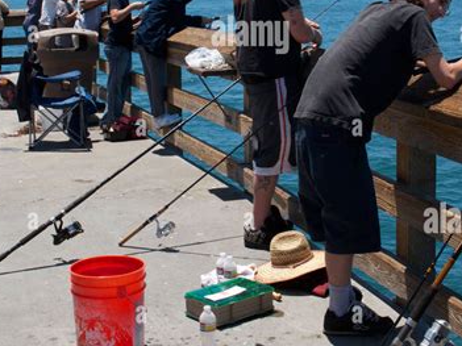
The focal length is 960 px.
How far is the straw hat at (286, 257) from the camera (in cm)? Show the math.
Edges: (256, 268), (324, 268)
True size ~ 36.1 cm
Size in pixels = 324 - 256 = 68 px
Distance = focal length * true size / size in pixels = 960 * 36.1 / 68 = 509.6 cm
